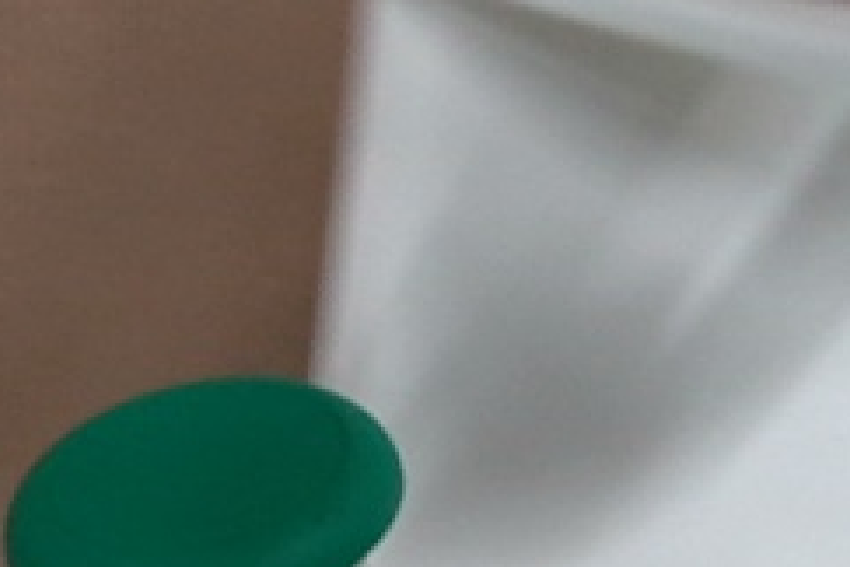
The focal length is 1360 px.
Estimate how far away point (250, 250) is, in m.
0.28
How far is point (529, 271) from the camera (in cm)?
19.9
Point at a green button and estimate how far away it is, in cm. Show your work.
Pixel: (201, 509)
Endpoints: (7, 553), (396, 464)
Size in the image = sqrt((396 - 7)**2 + (553 - 464)**2) = 399 px
Real size ~ 4.0 cm
Depth = focal length * real size / size in the image = 1360 * 4.0 / 399 = 13.6 cm
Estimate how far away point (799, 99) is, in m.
0.18
